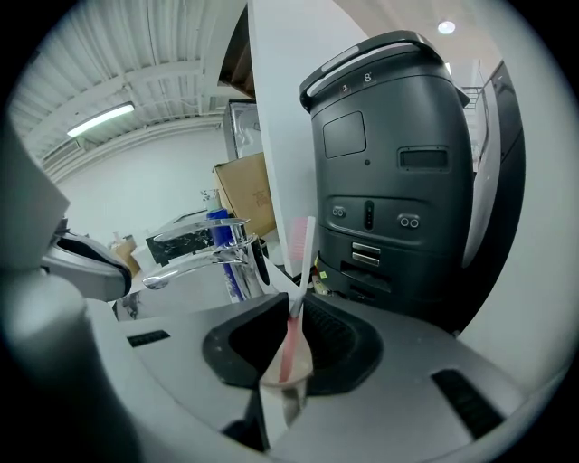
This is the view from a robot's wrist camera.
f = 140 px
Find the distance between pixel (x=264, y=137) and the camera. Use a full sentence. From the look of it, pixel (x=264, y=137) is 0.605 m from the camera.
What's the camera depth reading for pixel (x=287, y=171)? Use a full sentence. The range from the camera to pixel (x=287, y=171) is 0.653 m.
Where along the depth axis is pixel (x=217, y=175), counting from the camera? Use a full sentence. Pixel (x=217, y=175) lies at roughly 0.631 m from the camera.
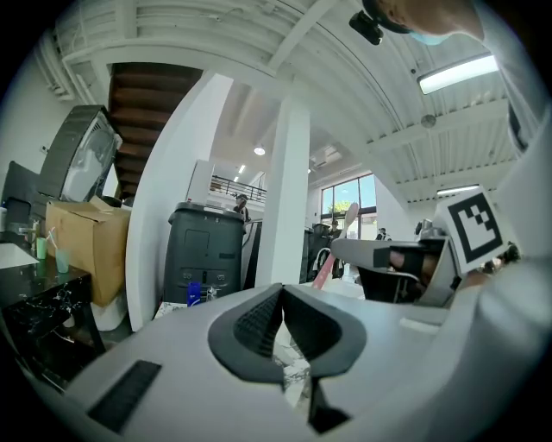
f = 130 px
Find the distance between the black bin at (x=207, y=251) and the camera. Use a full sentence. From the look of it, the black bin at (x=207, y=251) is 0.813 m from the camera.
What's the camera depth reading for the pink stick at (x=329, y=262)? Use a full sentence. The range from the camera to the pink stick at (x=329, y=262) is 0.170 m.
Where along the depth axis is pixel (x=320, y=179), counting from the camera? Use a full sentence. Pixel (x=320, y=179) lies at roughly 6.449 m from the camera.
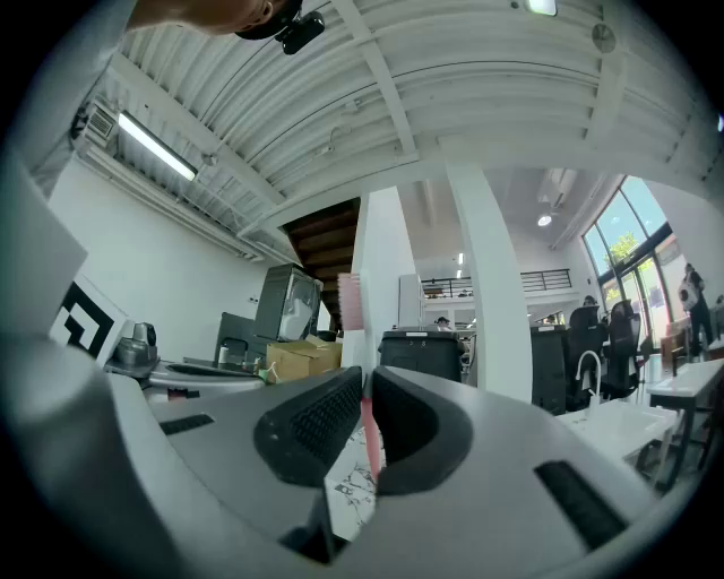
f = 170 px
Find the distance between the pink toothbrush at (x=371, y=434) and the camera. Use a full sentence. From the look of it, the pink toothbrush at (x=371, y=434) is 0.107 m from the camera.
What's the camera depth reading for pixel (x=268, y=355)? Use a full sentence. The range from the camera to pixel (x=268, y=355) is 1.134 m.
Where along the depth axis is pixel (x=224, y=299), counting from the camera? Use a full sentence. Pixel (x=224, y=299) lies at roughly 2.726 m from the camera.
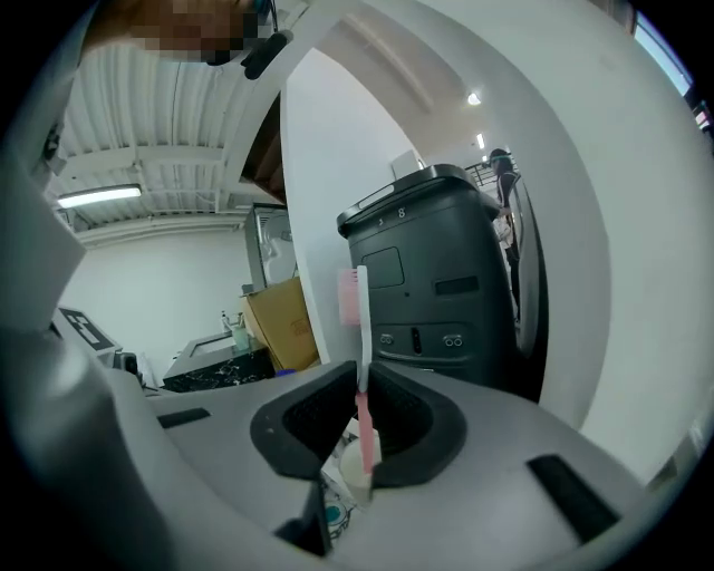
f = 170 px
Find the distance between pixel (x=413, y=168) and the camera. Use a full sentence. From the look of it, pixel (x=413, y=168) is 1.412 m from the camera.
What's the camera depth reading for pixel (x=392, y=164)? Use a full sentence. The range from the camera to pixel (x=392, y=164) is 1.548 m.
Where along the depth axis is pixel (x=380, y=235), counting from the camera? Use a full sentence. Pixel (x=380, y=235) lies at roughly 0.548 m from the camera.
